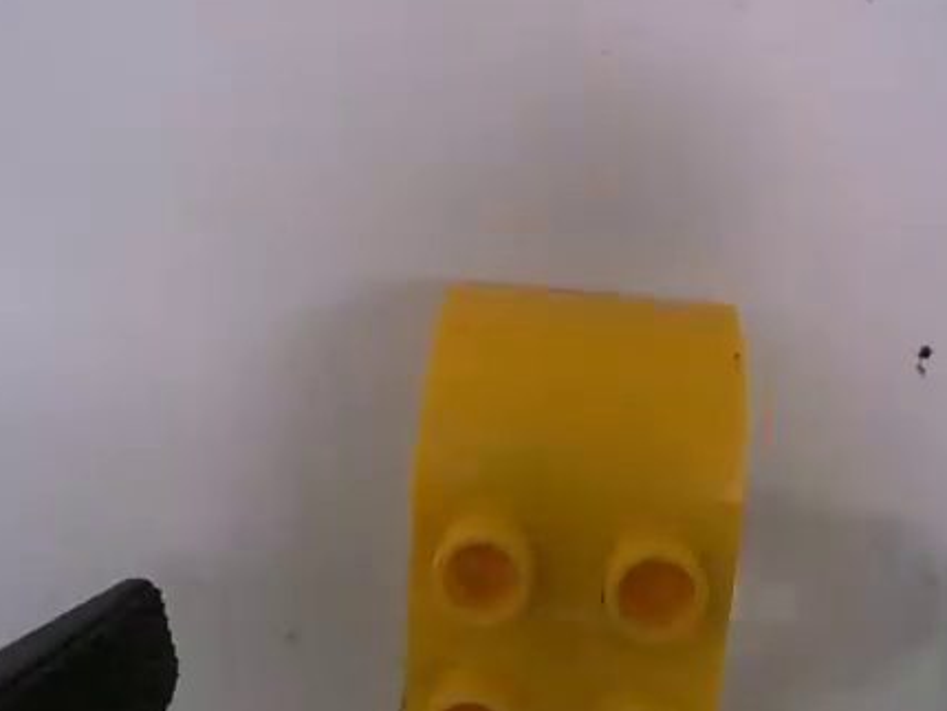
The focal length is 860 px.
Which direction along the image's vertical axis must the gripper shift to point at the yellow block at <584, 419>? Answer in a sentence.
It's up.
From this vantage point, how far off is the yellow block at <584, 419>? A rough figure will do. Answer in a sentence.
It's 8 cm away.
